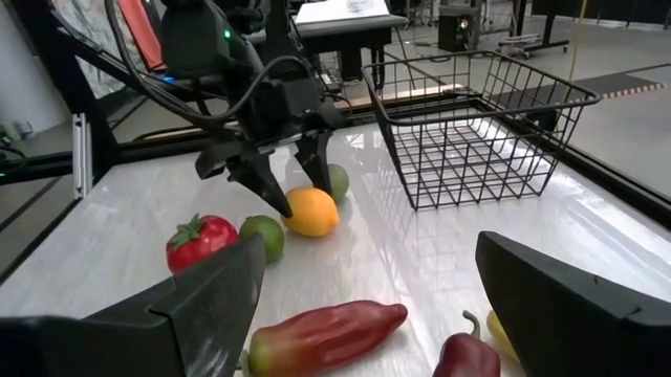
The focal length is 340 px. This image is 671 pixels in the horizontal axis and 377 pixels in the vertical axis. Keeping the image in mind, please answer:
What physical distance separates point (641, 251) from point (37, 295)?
0.612 meters

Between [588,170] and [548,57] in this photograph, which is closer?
[588,170]

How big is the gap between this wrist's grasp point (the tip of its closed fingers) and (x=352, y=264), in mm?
246

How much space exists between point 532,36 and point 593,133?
2.551 metres

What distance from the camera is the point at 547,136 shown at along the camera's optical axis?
1.662 ft

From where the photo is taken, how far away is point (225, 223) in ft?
1.140

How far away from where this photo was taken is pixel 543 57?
3896 millimetres

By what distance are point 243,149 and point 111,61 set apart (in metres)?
0.389

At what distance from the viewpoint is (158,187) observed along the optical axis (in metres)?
0.549

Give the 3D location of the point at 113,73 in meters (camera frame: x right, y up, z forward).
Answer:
(-0.368, 0.193, 0.553)

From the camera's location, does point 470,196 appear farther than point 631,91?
No

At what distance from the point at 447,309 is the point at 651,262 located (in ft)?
0.647

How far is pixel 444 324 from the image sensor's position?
27.7 cm

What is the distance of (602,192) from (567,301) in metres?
0.433

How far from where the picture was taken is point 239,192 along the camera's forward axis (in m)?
0.509

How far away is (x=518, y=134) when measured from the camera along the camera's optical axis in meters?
0.564

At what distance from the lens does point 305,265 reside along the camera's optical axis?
14.06 inches

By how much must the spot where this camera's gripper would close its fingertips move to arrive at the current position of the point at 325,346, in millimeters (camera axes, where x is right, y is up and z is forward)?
(-20, -93, 136)

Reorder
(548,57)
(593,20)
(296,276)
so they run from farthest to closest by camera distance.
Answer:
(593,20) → (548,57) → (296,276)

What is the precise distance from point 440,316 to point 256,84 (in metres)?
0.266

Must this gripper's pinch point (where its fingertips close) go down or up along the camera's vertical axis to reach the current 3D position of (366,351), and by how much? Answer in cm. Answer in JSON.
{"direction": "down", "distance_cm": 10.2}

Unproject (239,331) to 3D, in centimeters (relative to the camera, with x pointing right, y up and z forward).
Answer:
(-2.6, -3.6, 8.7)

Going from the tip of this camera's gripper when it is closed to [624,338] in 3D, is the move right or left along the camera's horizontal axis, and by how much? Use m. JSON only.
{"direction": "right", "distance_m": 0.038}

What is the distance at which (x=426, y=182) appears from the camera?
47.0 centimetres

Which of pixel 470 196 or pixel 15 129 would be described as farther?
pixel 15 129

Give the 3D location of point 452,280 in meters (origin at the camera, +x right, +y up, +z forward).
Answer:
(0.105, -0.082, 0.316)

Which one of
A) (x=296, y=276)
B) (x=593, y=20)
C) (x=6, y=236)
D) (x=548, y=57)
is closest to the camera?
(x=296, y=276)
